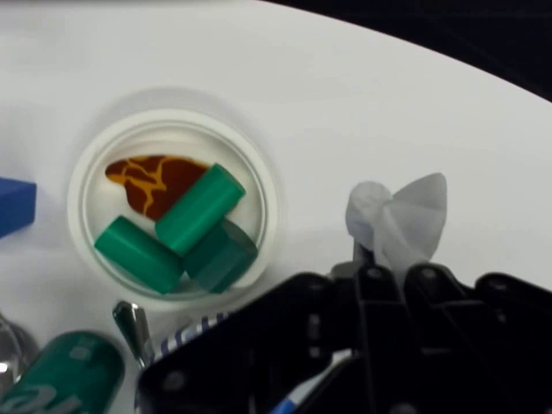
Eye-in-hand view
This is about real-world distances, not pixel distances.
Query: Between pixel (450, 159) and pixel (45, 297), what's the distance?
Result: 32.8 cm
Query: Out of pixel (285, 65) and pixel (399, 223), which one is the farther away?
Result: pixel (285, 65)
Query: Distance of pixel (142, 100) from the lens?
Result: 30.3 cm
Query: Let me know whether pixel (54, 184) is farther from the camera than 10 cm.
Result: yes
Query: How much distance lies between pixel (399, 223) and pixel (142, 100), point to point?
Result: 21.9 cm
Query: Taking 70 cm as the threshold, is pixel (45, 297) beyond it from the camera?
Result: no
Query: Estimate depth: pixel (502, 164).
Result: 32.7 cm
Query: How far do you reckon pixel (285, 65) is from pixel (502, 164)?
Result: 18.8 cm
